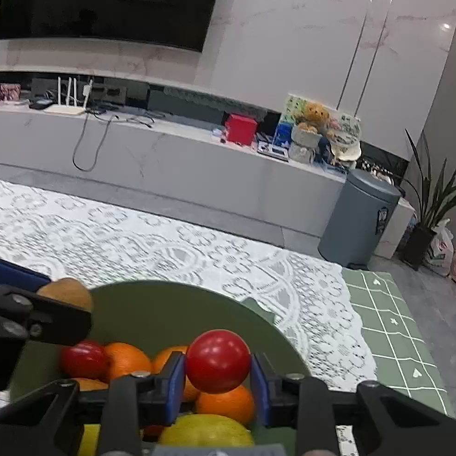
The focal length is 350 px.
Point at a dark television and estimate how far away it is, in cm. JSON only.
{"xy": [104, 6], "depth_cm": 119.9}
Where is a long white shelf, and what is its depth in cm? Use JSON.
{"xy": [113, 145], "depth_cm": 145.1}
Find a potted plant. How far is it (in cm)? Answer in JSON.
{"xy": [434, 207], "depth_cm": 151.7}
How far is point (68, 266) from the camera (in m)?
0.383
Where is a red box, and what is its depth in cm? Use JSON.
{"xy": [241, 129], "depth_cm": 149.1}
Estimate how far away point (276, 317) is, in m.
0.401
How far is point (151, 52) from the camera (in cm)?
141.8
